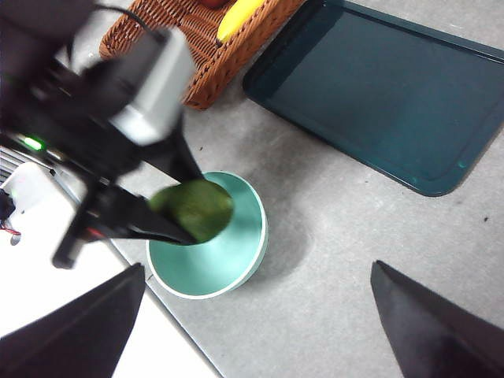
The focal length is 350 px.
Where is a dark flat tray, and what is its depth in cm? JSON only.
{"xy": [378, 94], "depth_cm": 37.5}
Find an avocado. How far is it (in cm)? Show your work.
Pixel: (193, 208)
Edges: (170, 186), (226, 227)
Apparent size = √((226 − 170)² + (227 − 186)²) = 69 px
True size ≈ 5.6 cm
Depth = focal length × true size ÷ apparent size = 350 × 5.6 ÷ 69 = 28.4 cm
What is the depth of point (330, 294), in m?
0.320
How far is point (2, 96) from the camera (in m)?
0.178
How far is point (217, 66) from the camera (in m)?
0.387
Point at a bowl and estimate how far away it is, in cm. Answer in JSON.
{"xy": [229, 264], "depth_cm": 35.6}
